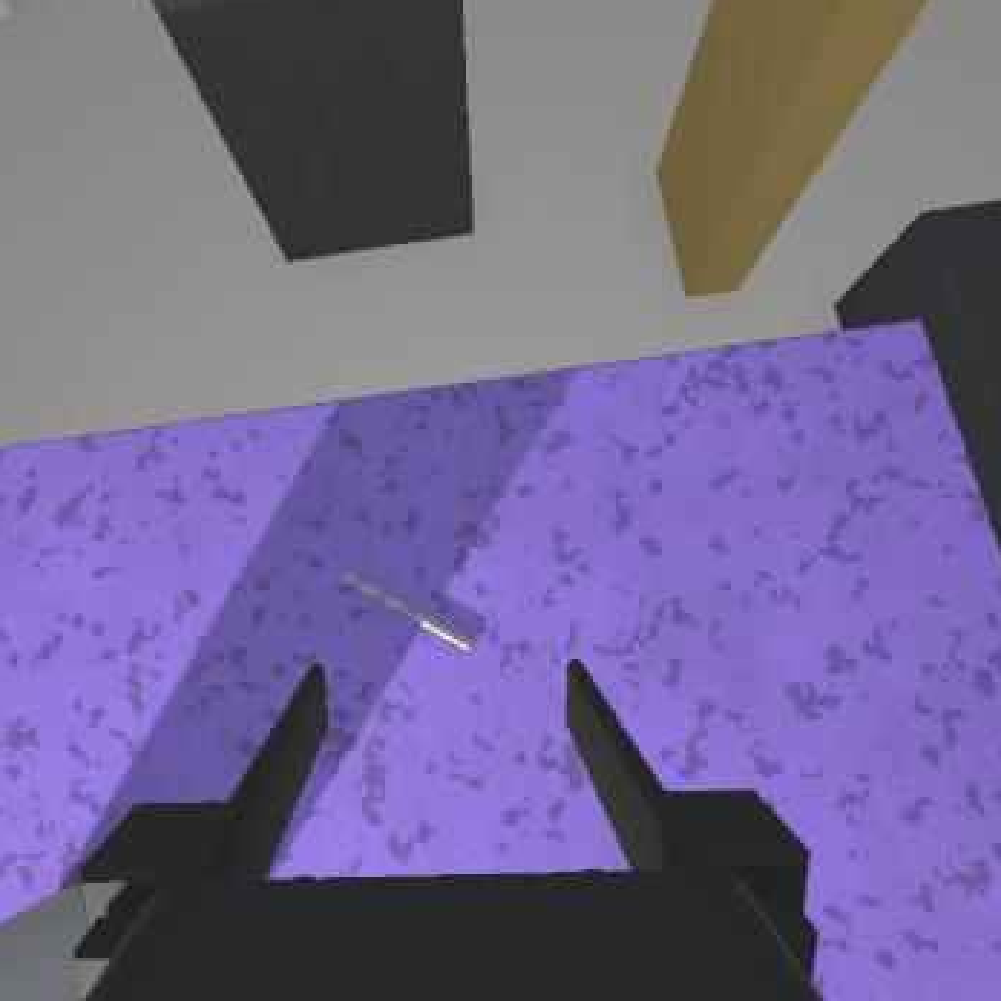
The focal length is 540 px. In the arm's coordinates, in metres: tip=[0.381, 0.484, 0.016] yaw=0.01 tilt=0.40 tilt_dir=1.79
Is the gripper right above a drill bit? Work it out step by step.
Drill bit: pixel (415, 614)
Spot straight below the gripper: (461, 685)
Error right in the image ≈ -0.018 m
Error up in the image ≈ 0.028 m
Image right, in the arm's axes = (cos(yaw), sin(yaw)) = (cos(0.01), sin(0.01)) = (1.000, 0.010)
Image up, in the arm's axes = (-sin(yaw), cos(yaw)) = (-0.010, 1.000)
Move = error right × image right + error up × image up = -0.018 × (1.000, 0.010) + 0.028 × (-0.010, 1.000) = (-0.018, 0.028) m
Target = tip + move = (0.381, 0.484) + (-0.018, 0.028) = (0.363, 0.512) m
Distance to move = √((-0.018)² + 0.028²) = 0.033 m
Lined up (within 0.02 m)? 0.033 ≥ 0.02, so no
